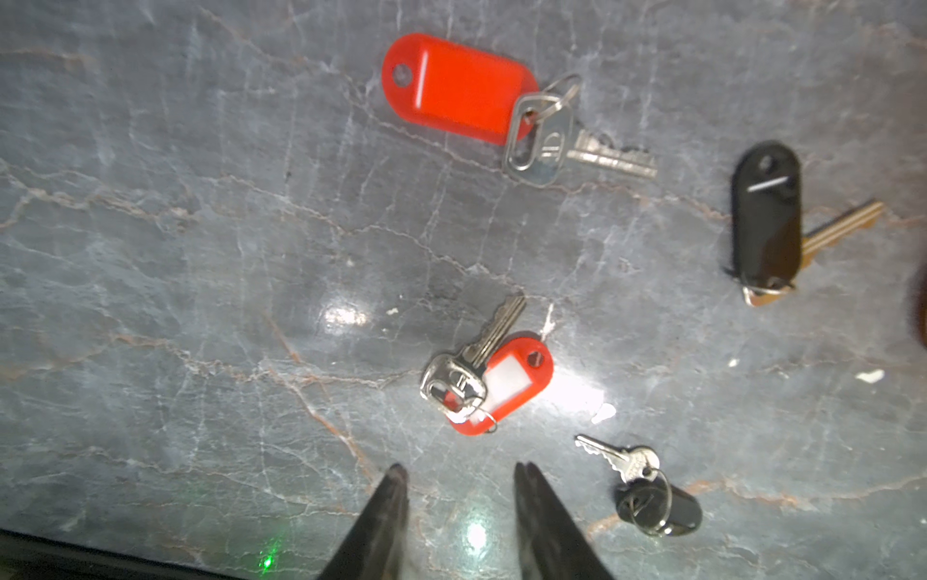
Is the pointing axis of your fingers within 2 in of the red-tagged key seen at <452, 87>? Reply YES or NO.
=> NO
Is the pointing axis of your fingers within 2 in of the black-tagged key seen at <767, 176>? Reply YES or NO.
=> NO
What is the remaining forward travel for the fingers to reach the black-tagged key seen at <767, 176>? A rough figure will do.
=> roughly 2 in
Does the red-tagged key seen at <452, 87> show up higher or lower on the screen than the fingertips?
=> higher
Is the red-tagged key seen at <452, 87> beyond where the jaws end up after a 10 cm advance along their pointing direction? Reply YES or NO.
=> NO
